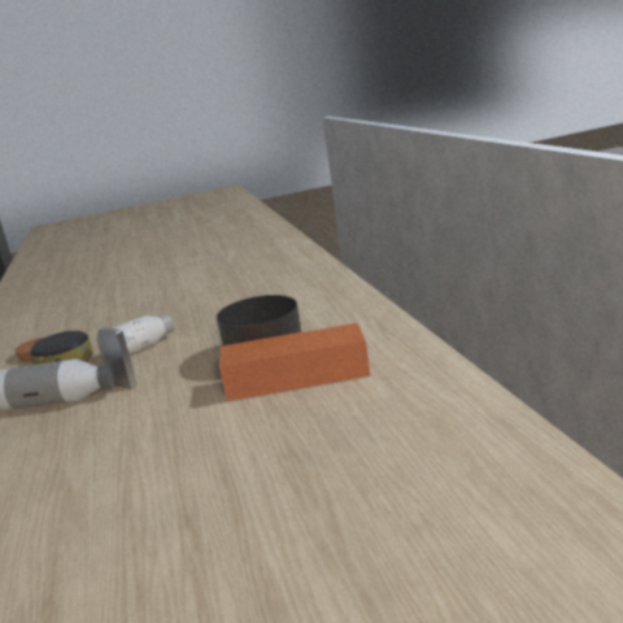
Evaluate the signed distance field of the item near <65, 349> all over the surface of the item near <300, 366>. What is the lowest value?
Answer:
24.8 cm
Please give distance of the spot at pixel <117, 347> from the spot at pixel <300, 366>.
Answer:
23.8 cm
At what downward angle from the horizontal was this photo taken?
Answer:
21 deg
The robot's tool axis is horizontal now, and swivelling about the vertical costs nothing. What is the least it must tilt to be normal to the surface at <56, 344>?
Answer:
89 deg
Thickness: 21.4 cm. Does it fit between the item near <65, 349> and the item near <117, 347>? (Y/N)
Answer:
N
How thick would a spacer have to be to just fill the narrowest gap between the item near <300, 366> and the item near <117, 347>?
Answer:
12.2 cm
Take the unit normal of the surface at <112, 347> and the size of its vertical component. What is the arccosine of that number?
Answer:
90 deg
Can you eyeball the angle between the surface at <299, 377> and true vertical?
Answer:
0 deg
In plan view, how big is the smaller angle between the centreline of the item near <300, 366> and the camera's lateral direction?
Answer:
6 deg
